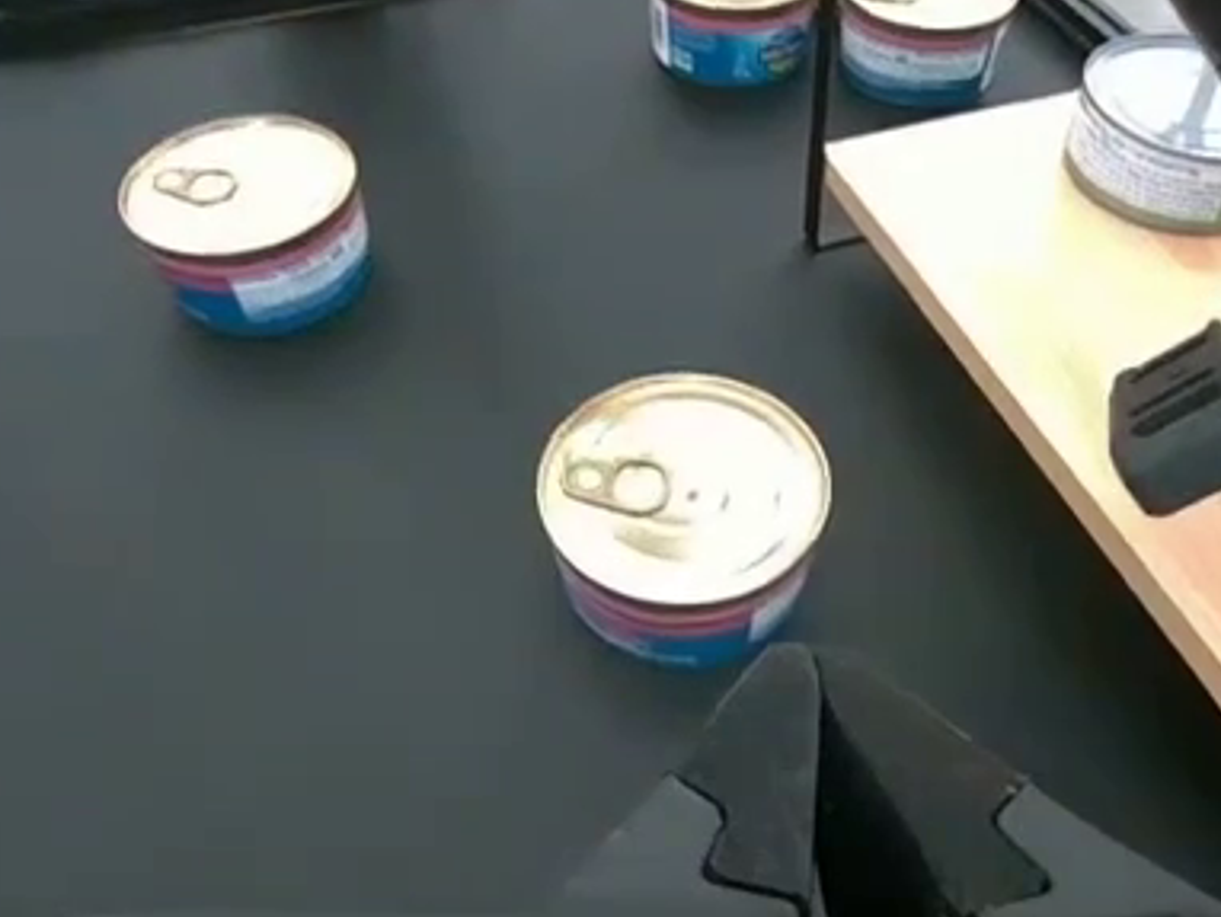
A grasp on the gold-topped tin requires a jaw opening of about 3.2 inches.
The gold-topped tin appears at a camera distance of 11.8 inches.
